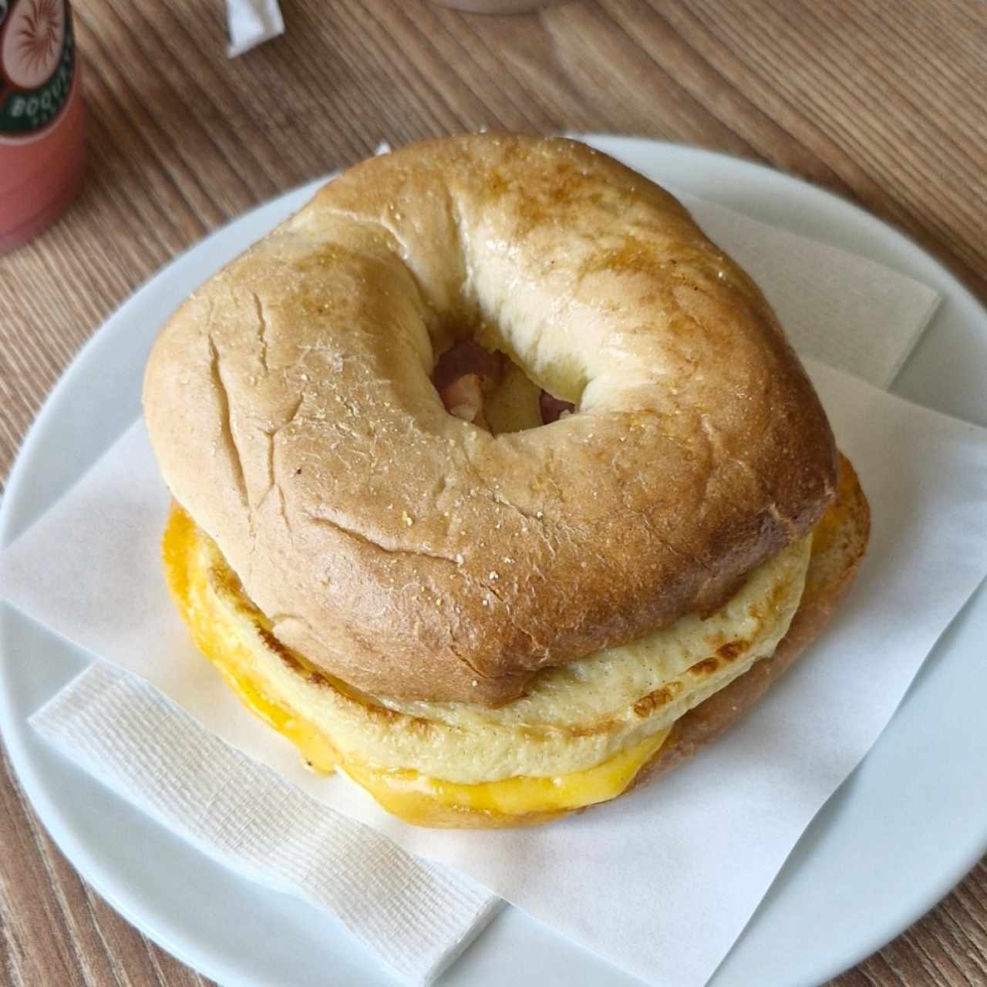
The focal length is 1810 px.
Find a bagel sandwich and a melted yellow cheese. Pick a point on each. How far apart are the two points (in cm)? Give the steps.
Bagel sandwich: pixel (494, 480), depth ~ 26.8 cm
Melted yellow cheese: pixel (384, 783), depth ~ 28.2 cm
Gap in the image plane ~ 5.0 cm
Depth gap = 28.2 - 26.8 = 1.4 cm
Distance = sqrt(gap in the image plane**2 + depth gap**2) = sqrt(5.0**2 + 1.4**2) = 5.2 cm
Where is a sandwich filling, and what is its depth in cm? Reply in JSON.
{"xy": [475, 739], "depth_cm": 27.7}
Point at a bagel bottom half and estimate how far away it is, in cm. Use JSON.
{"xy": [493, 797], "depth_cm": 28.0}
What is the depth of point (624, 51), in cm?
41.0
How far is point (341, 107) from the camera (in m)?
0.41
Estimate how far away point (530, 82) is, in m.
0.41
